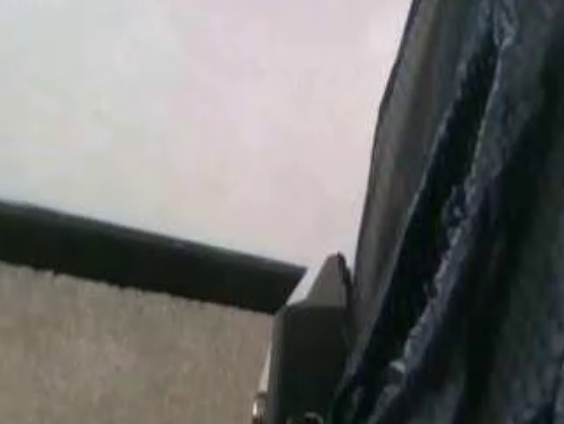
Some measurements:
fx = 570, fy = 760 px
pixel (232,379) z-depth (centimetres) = 54.0
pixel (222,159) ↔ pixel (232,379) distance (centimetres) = 15.9
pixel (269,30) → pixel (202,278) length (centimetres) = 20.9
